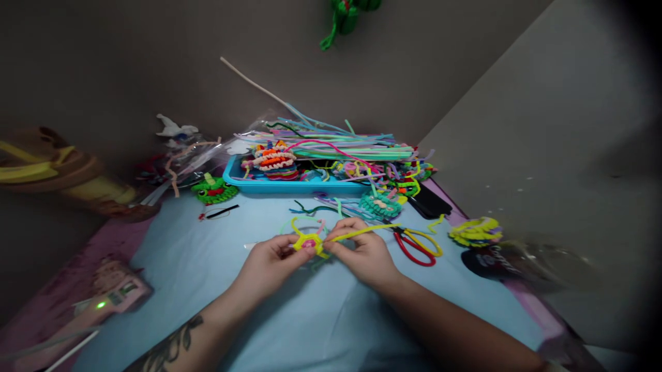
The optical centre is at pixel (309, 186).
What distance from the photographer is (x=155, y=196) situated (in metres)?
0.30

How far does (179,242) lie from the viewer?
0.976 ft

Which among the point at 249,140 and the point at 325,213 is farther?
the point at 249,140

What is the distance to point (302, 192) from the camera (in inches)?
15.91

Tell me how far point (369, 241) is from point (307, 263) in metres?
0.14

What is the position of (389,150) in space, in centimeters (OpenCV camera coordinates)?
(19.1, -11.4, 38.8)

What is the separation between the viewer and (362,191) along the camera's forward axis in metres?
0.39

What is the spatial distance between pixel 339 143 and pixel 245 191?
27.6cm

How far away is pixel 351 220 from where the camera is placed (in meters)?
0.25

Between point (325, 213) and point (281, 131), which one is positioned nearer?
point (325, 213)

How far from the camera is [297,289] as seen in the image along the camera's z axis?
255 millimetres

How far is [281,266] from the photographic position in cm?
20.1

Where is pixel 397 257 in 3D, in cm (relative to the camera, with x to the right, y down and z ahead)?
(17.1, 18.7, 31.9)

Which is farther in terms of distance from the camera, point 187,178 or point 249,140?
point 249,140

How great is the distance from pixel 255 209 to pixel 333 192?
19.0cm

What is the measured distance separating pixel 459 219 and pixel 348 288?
0.36 meters

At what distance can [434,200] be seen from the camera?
0.42m

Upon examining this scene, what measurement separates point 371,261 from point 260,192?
304 millimetres

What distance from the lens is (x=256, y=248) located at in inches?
8.59

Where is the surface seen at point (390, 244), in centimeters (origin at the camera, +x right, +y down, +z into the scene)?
(16.7, 16.0, 33.7)

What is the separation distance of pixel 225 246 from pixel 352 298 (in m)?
0.24
